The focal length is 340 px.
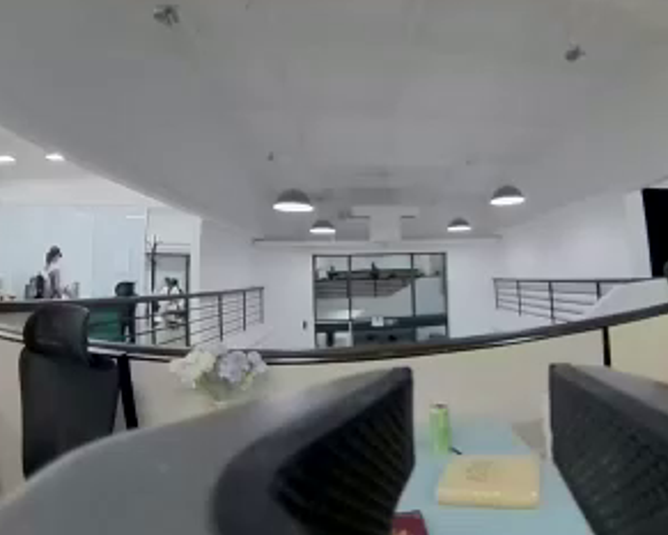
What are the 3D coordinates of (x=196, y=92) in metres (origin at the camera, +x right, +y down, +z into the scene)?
(-1.735, -1.926, 3.935)

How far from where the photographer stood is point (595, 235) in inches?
163.72

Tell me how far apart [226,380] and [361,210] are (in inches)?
248.83

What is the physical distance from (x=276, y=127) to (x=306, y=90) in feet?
3.196

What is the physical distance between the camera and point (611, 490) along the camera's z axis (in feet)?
0.207

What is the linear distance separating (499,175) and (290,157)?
3603 mm

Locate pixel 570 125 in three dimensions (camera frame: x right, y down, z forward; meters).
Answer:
(3.169, -1.955, 3.700)

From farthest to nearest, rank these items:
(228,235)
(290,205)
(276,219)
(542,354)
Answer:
(276,219) → (228,235) → (290,205) → (542,354)

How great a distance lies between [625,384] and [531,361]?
128.3 cm

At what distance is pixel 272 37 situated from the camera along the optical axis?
10.042ft

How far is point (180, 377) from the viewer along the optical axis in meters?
1.118

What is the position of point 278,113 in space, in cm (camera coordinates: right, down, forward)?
(-79.7, -191.9, 437.3)

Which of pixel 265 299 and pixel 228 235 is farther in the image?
pixel 265 299

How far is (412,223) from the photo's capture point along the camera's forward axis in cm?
749.2

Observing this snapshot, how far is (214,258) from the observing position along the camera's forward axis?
248.79 inches

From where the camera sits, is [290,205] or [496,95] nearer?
[496,95]

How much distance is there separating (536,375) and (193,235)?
18.521 ft

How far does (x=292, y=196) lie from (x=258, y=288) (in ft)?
12.675

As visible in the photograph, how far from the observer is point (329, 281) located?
8.210 meters

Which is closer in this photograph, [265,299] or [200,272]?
[200,272]

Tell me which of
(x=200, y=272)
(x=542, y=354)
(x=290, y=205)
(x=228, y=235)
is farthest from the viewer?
(x=228, y=235)

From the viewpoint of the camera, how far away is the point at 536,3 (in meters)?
2.041

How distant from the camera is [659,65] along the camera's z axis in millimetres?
2129
